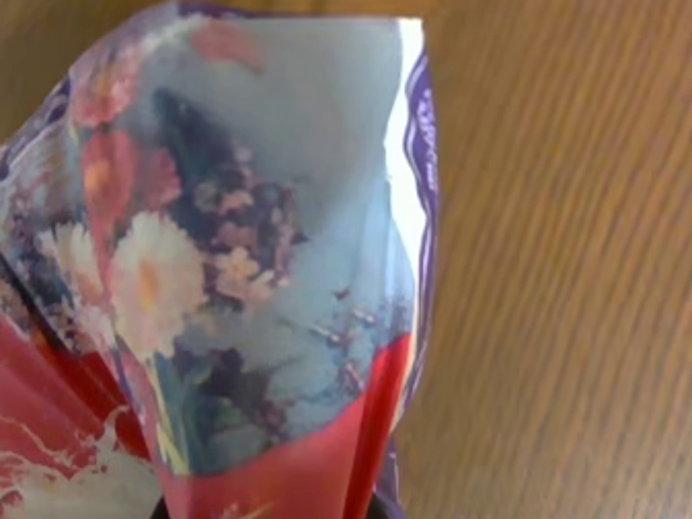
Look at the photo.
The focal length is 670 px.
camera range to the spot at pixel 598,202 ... 19.7 cm
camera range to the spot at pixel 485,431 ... 19.5 cm
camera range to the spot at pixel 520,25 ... 20.4 cm
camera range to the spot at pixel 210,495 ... 6.5 cm
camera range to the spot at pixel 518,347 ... 19.6 cm
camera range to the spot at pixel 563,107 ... 20.0 cm
